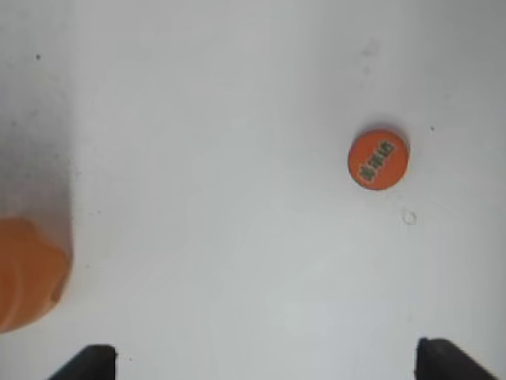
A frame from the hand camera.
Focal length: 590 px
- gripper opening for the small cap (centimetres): 2.7
